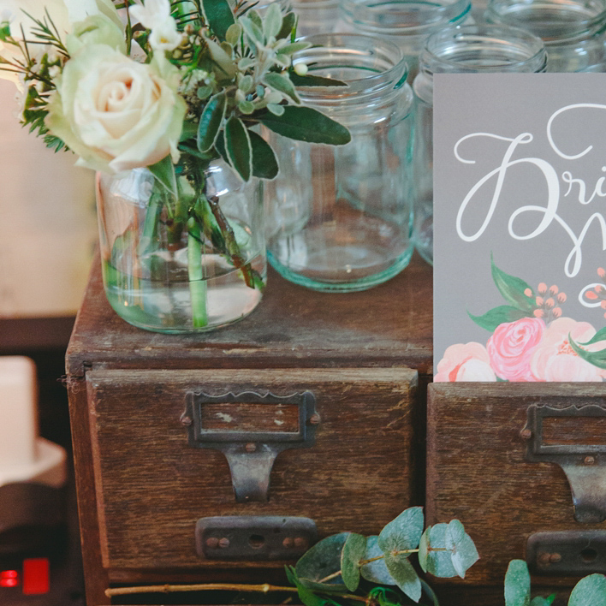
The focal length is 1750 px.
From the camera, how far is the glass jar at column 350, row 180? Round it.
36 inches

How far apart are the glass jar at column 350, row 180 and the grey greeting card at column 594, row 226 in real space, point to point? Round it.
6 inches

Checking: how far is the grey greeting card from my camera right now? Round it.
33 inches

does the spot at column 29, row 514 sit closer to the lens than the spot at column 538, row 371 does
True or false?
False

